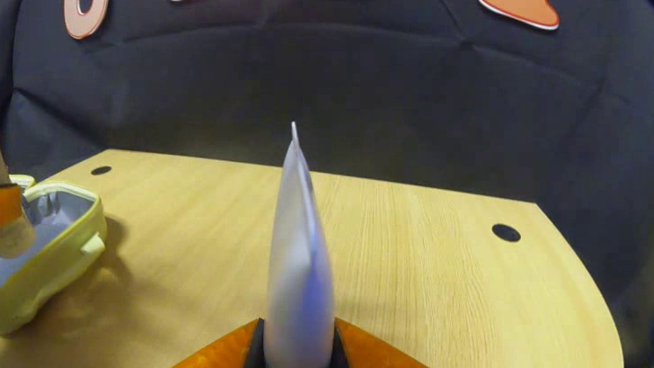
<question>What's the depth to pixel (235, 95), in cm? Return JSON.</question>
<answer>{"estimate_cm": 47.3}</answer>
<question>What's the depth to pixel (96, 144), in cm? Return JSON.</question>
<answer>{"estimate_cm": 61.4}</answer>
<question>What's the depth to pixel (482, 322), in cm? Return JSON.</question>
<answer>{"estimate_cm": 24.4}</answer>
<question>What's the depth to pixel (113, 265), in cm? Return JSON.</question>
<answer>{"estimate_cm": 27.7}</answer>
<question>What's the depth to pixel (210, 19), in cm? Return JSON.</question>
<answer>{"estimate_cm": 38.3}</answer>
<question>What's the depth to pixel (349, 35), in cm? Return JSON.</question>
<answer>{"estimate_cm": 37.4}</answer>
